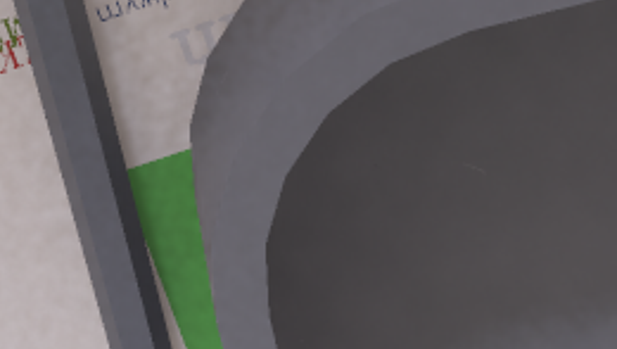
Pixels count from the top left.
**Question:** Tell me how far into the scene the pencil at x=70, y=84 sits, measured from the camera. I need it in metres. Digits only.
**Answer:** 0.188

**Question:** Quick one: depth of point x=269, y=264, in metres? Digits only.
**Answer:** 0.212

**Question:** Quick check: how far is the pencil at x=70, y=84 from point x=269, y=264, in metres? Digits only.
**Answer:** 0.049

